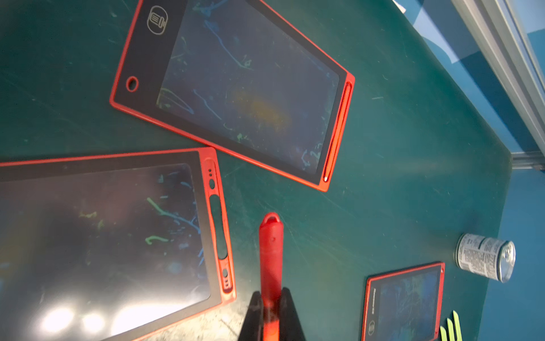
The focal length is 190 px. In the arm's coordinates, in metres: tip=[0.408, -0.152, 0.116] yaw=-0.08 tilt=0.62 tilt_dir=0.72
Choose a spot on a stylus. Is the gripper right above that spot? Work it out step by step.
Stylus: at (271, 251)
Spot straight below the gripper: (224, 238)
Gap right in the image ≈ -0.005 m (measured in the arm's xy plane; from this camera angle, the point appears right of the landing spot)
Gap up in the image ≈ 0.026 m (measured in the arm's xy plane; from this camera angle, the point appears below the landing spot)
Image right, in the arm's axes = (cos(yaw), sin(yaw)) = (cos(-0.08), sin(-0.08)) = (0.997, -0.080)
Image up, in the arm's axes = (-sin(yaw), cos(yaw)) = (0.080, 0.997)
Move = gap right × image right + gap up × image up = -0.005 × (0.997, -0.080) + 0.026 × (0.080, 0.997) = (-0.003, 0.026) m
New position = tip + move = (0.408, -0.152) + (-0.003, 0.026) = (0.405, -0.126) m
Distance to move = √((-0.003)² + 0.026²) = 0.026 m
Lined up (within 0.02 m)? 0.026 ≥ 0.02, so no
